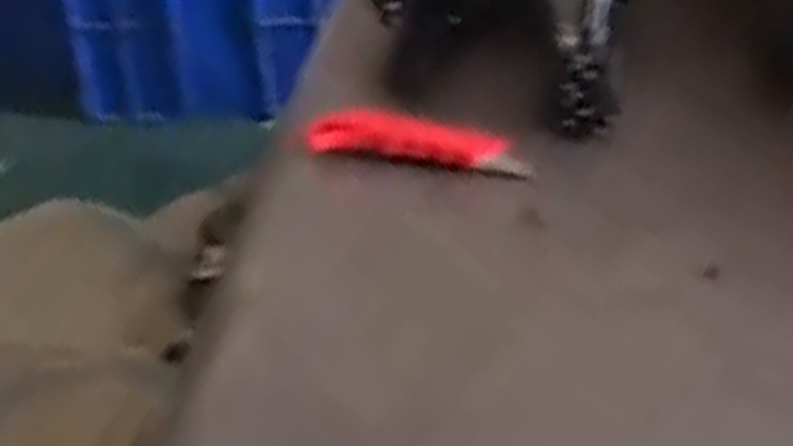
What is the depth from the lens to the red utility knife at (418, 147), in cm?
85.9
